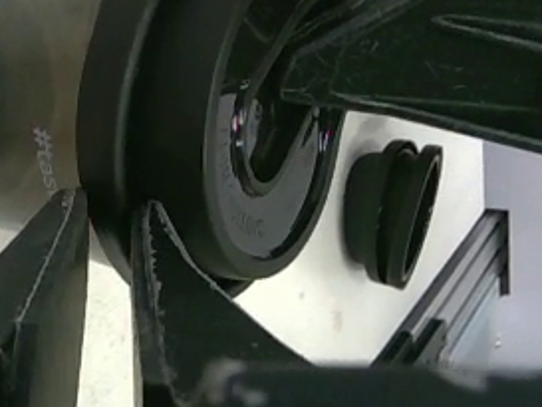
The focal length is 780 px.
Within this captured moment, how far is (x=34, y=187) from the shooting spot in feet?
0.531

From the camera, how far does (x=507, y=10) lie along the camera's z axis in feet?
0.580

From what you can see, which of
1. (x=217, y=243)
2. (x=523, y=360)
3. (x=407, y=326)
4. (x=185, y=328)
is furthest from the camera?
(x=523, y=360)

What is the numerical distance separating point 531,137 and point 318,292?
28.2 cm

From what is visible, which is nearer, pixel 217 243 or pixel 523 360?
pixel 217 243

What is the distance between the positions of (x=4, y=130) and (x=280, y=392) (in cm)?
14.3

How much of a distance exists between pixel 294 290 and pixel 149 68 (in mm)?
303

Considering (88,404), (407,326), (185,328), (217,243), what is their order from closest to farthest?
(185,328) < (217,243) < (88,404) < (407,326)

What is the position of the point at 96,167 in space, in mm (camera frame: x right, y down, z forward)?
(-32, -7, 142)

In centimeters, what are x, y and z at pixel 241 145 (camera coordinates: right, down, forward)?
(-0.6, -1.2, 16.1)

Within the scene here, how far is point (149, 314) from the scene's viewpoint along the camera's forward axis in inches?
3.50

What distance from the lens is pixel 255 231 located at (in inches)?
6.70

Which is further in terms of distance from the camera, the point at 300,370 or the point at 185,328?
the point at 185,328

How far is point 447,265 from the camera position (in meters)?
0.703

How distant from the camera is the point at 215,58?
5.49 inches

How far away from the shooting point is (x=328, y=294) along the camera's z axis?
0.475m

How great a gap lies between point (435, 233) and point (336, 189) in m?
0.205

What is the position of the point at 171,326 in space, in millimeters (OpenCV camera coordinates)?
(-11, 13, 86)

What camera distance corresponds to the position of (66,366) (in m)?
0.119

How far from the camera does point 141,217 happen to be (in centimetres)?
12.8

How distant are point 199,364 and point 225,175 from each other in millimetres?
82

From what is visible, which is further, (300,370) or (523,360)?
(523,360)

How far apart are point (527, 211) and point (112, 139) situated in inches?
29.32
